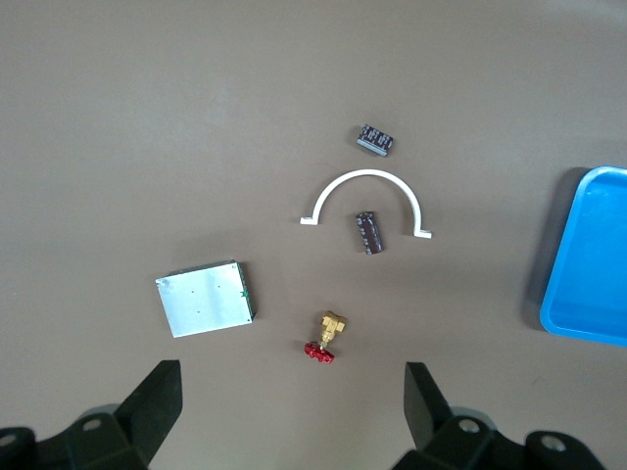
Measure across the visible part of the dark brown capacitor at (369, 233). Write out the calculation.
Real size ≈ 6.5 cm
Edges: (363, 212), (375, 253)
Size in the image = sqrt((375 - 363)^2 + (253 - 212)^2) = 43 px
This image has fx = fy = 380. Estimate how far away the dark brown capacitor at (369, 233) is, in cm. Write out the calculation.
Depth = focal length * real size / size in the image = 380 * 6.5 / 43 = 57.4 cm
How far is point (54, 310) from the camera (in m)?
0.63
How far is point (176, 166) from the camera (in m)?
0.58
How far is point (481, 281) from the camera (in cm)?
60.6
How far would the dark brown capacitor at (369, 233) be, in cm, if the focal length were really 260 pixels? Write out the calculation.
Depth = focal length * real size / size in the image = 260 * 6.5 / 43 = 39.3 cm
